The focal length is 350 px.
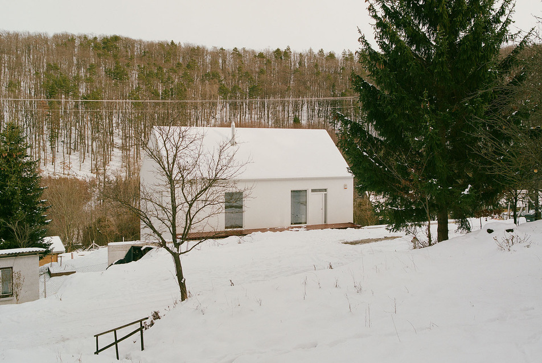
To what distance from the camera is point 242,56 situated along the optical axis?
2467 inches

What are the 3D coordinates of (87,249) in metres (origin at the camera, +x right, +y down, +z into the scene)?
(-14.25, 5.28, 26.95)

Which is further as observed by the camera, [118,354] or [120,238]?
[120,238]

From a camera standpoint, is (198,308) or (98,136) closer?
(198,308)

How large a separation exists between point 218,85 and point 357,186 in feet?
155

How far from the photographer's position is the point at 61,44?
59281 mm

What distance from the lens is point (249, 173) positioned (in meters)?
17.1

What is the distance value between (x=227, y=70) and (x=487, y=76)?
179 ft

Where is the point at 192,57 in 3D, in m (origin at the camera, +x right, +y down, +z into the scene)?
(-13.90, -22.08, 61.62)

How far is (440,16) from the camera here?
28.2 ft

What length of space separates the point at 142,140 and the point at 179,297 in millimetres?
4568

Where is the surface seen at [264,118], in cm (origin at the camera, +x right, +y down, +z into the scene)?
(-97, -944, 5162)

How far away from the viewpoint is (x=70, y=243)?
86.0ft

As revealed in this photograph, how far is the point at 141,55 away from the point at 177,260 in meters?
61.6

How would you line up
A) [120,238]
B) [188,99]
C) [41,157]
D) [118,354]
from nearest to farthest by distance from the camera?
[118,354]
[120,238]
[41,157]
[188,99]

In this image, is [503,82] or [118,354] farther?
[503,82]

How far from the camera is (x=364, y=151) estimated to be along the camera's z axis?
30.5 ft

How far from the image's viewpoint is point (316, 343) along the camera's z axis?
4.45 m

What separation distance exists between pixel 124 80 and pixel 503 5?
2092 inches

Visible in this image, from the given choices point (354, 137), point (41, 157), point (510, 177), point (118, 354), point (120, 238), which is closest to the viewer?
point (118, 354)

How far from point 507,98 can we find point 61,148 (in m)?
48.0

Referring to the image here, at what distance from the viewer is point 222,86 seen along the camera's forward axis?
52125 mm

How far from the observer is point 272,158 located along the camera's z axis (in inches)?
727
